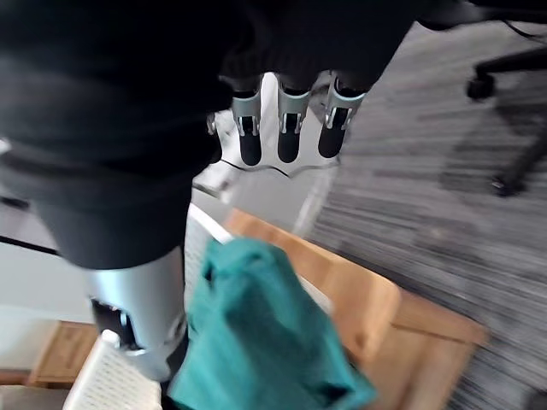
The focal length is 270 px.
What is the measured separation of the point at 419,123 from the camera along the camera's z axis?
0.892 meters

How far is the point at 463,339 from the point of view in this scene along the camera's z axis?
500 millimetres

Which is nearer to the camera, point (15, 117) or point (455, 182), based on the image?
point (15, 117)

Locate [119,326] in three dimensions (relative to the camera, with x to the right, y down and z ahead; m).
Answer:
(-0.073, 0.056, 0.141)

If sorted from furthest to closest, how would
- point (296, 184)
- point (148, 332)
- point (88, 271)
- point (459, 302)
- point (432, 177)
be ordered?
point (296, 184), point (432, 177), point (459, 302), point (148, 332), point (88, 271)

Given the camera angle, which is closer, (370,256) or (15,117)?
(15,117)

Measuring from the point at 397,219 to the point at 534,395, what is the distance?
477 millimetres

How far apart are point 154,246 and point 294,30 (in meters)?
0.093

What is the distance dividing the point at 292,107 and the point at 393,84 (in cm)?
111.0

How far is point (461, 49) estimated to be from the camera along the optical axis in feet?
2.868

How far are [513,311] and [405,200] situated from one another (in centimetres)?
37.7

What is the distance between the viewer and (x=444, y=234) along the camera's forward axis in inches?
27.89

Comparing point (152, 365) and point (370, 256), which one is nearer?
point (152, 365)

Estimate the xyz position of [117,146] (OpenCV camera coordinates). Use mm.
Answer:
(-34, -17, 64)

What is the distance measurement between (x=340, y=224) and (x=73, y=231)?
3.119ft

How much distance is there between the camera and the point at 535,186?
0.599 meters

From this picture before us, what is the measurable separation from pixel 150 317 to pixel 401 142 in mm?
990

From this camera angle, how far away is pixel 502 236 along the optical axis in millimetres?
614

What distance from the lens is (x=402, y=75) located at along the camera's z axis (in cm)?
102.7

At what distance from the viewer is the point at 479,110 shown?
29.89 inches

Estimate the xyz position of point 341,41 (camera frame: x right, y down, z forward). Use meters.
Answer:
(0.025, -0.054, 0.082)

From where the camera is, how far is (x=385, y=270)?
31.02 inches

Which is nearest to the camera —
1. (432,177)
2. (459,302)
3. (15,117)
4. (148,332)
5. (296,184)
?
(15,117)
